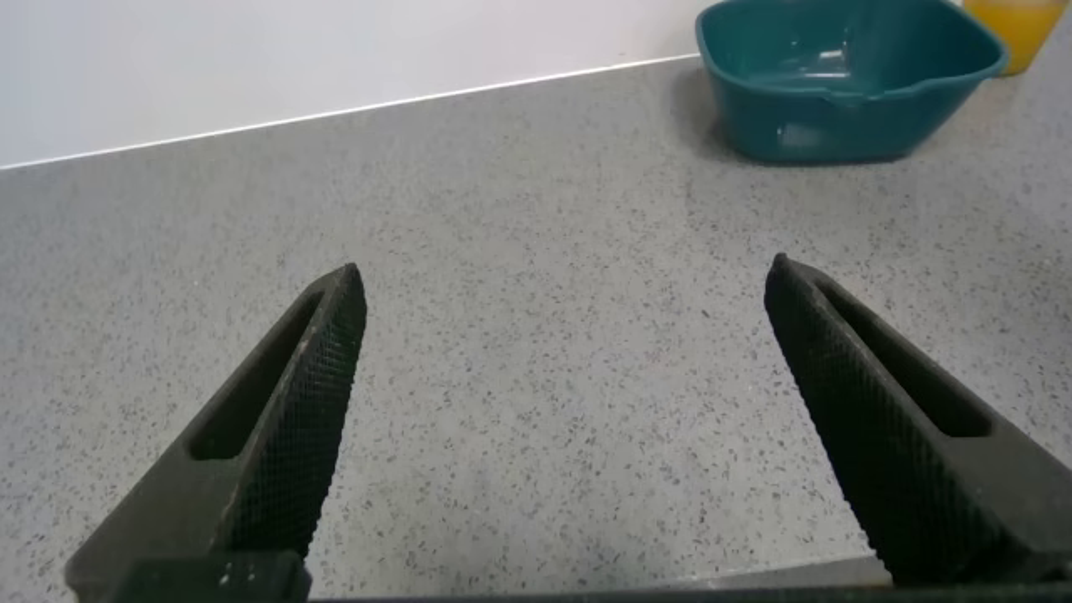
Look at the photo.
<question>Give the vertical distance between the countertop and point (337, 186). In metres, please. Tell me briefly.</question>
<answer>Its height is 0.00 m.</answer>
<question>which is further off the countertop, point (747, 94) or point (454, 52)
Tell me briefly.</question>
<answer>Point (747, 94) is higher.</answer>
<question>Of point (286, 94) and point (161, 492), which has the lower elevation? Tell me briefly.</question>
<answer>Point (286, 94) is lower.</answer>
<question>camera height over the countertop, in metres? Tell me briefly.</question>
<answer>The camera is at 0.27 m.</answer>
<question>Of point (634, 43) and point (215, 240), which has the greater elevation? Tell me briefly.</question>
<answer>It's point (634, 43).</answer>
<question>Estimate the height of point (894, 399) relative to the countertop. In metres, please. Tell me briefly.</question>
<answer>It's 0.19 m up.</answer>
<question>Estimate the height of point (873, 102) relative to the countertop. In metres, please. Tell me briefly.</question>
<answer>It's 0.07 m up.</answer>
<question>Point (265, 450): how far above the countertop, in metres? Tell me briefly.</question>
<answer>Its height is 0.20 m.</answer>
